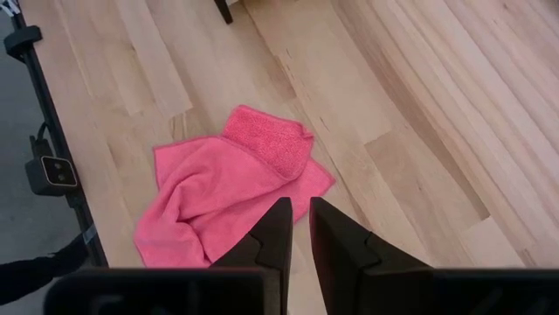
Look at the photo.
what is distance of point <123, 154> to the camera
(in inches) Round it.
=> Approximately 16 in.
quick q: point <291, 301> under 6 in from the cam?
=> No.
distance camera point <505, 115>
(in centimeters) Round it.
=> Its depth is about 37 cm.
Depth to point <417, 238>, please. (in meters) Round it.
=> 0.35 m from the camera.
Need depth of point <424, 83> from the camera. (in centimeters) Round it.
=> Roughly 39 cm from the viewpoint.
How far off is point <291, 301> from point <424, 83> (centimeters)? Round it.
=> Just about 34 cm.
